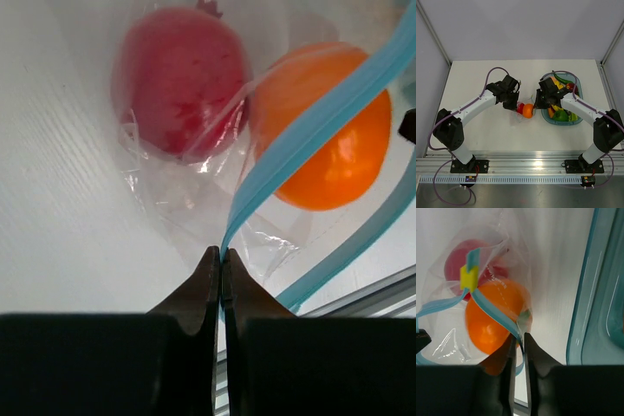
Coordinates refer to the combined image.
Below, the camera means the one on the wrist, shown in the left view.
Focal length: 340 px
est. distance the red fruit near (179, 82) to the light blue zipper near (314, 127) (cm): 8.0
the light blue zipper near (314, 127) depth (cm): 12.1
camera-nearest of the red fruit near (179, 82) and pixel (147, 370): pixel (147, 370)
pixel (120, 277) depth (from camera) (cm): 27.5
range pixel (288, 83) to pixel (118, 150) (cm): 12.4
